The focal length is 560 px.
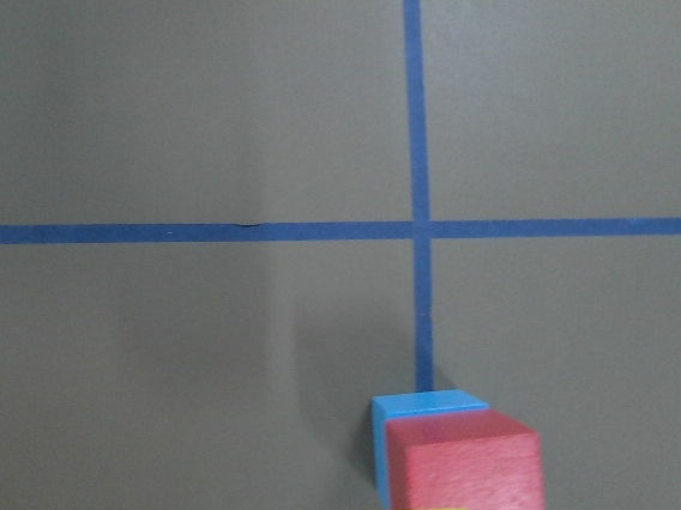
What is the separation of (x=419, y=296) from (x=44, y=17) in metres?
0.26

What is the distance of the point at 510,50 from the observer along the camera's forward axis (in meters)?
0.32

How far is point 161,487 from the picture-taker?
0.945ft

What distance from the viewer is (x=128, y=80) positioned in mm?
306

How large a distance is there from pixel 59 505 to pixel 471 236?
260mm

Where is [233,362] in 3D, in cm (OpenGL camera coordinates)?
(-5.7, -5.7, -29.7)

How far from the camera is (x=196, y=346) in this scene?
296mm

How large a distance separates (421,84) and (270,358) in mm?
176

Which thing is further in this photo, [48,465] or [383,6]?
[383,6]

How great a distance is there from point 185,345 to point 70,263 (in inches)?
2.92

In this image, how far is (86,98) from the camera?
0.994 ft

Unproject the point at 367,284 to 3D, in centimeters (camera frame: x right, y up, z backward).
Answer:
(1.5, -1.6, -30.6)

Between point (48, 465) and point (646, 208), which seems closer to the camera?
point (48, 465)

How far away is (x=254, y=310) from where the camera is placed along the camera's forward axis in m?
0.30

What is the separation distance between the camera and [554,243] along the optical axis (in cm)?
31.6

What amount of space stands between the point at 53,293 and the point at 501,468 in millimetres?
235

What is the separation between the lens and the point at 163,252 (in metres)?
0.30

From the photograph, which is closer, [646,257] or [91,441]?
[91,441]

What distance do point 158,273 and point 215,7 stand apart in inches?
5.97

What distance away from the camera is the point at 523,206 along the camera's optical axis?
31.6 centimetres

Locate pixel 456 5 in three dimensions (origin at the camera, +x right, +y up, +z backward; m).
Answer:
(0.067, 0.145, -0.324)
